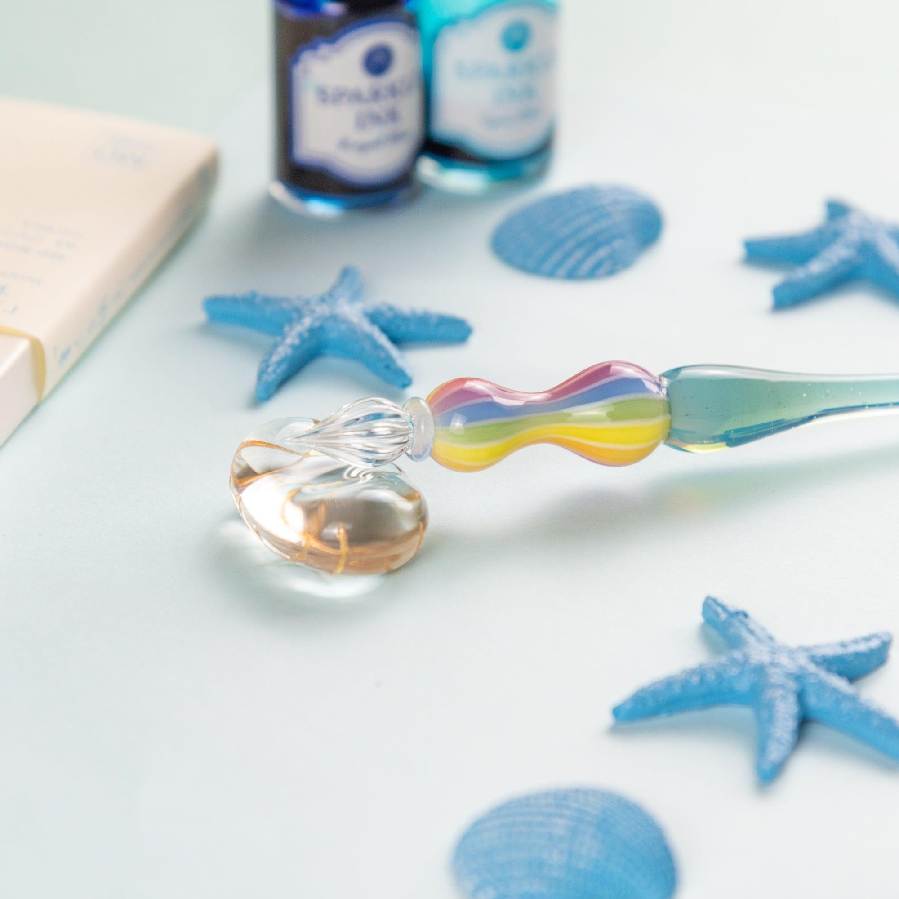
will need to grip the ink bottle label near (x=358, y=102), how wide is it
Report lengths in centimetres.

roughly 2.5cm

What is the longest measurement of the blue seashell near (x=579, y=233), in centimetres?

roughly 2.6cm

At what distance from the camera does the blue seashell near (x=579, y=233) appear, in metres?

roughly 0.293m

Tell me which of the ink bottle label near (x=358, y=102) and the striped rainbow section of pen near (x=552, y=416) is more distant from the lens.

the ink bottle label

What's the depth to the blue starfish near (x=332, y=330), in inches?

roughly 10.6in

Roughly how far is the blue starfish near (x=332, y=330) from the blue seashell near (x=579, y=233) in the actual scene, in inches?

roughly 1.9in

